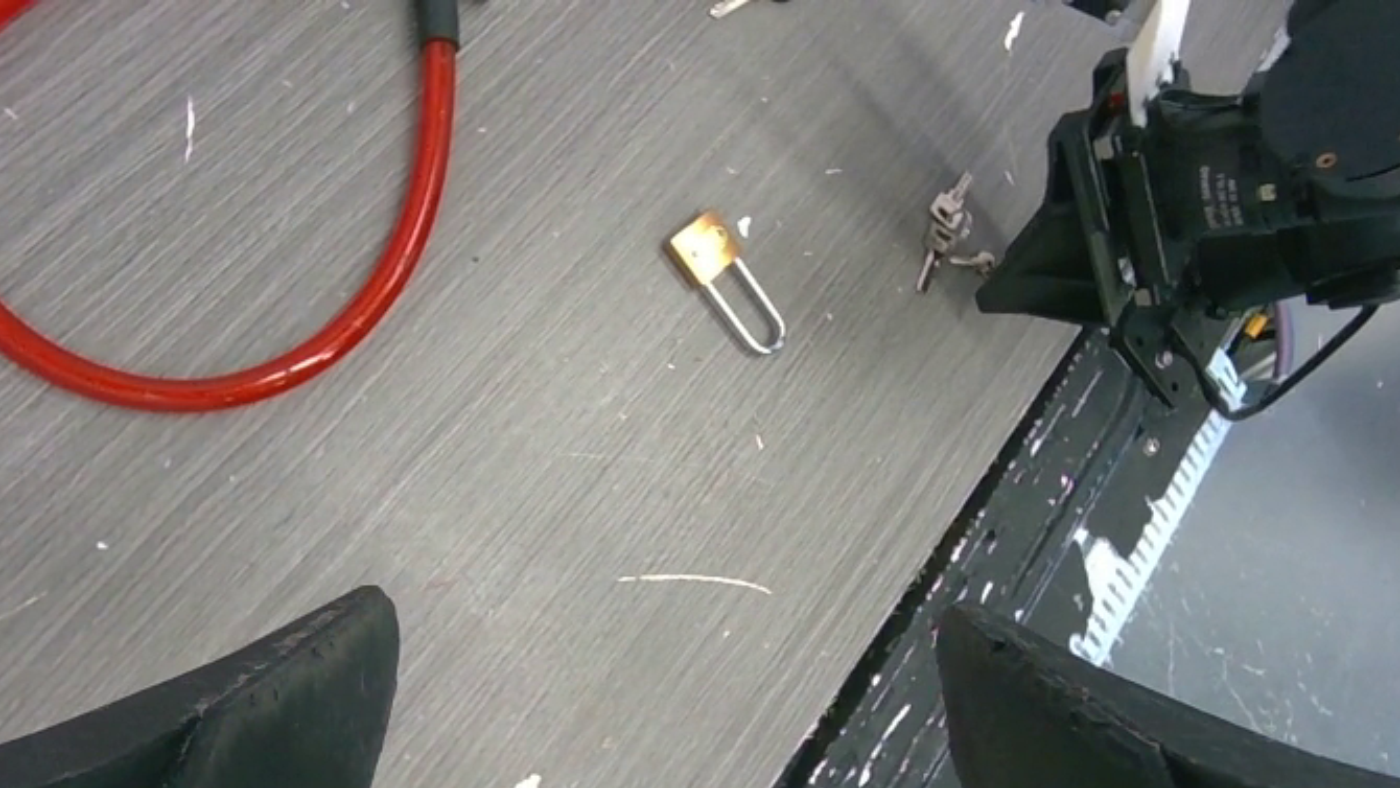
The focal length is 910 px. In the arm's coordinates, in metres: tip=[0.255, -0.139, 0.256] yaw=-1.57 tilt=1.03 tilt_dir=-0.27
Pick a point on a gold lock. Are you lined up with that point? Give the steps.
Gold lock: pixel (705, 245)
Where the gripper would land if lowered straight down: (429, 607)
Gap right in the image: about 0.118 m
Gap up in the image: about 0.167 m
Image right, in the arm's axes = (cos(yaw), sin(yaw)) = (cos(-1.57), sin(-1.57)) = (0.001, -1.000)
Image up, in the arm's axes = (-sin(yaw), cos(yaw)) = (1.000, 0.001)
Move = gap right * image right + gap up * image up = 0.118 * (0.001, -1.000) + 0.167 * (1.000, 0.001) = (0.167, -0.118) m
Goal = tip + move = (0.255, -0.139) + (0.167, -0.118) = (0.422, -0.257) m
Length of the move = sqrt(0.167^2 + (-0.118)^2) = 0.204 m
Lined up (within 0.02 m)? 0.204 >= 0.02, so no
